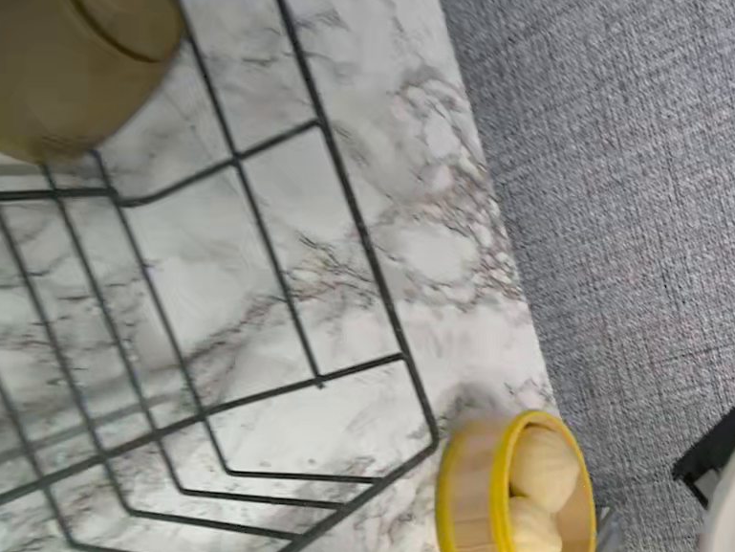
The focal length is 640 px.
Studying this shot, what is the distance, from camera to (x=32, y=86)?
1.029ft

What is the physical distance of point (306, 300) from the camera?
18.40 inches

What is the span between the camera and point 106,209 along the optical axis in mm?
386

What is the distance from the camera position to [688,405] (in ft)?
2.130

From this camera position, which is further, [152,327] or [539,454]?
[539,454]

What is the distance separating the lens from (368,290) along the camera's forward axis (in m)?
0.516

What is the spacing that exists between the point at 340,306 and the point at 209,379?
11.8 cm

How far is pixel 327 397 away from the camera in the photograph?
45.6 centimetres

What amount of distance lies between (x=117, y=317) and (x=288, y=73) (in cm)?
22.1

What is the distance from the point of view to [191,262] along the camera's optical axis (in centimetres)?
41.1

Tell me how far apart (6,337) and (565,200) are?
0.547 m

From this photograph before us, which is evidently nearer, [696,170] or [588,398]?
[696,170]

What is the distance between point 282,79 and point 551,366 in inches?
17.02

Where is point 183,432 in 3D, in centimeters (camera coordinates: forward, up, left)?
(37.7, -8.0, 9.1)

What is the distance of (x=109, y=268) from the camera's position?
37.7cm

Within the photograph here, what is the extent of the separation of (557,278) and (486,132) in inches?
7.08

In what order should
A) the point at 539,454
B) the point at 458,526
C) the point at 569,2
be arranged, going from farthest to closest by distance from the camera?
1. the point at 569,2
2. the point at 539,454
3. the point at 458,526

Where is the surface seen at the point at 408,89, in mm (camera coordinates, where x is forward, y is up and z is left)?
(623, 154, -45)

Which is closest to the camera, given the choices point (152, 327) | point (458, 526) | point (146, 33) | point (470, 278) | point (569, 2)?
point (146, 33)

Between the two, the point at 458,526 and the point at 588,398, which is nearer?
the point at 458,526

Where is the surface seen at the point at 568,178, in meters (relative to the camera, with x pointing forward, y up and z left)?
(0.715, 0.105, -0.227)

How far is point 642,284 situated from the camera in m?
0.672

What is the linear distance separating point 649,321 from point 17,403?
57.0cm
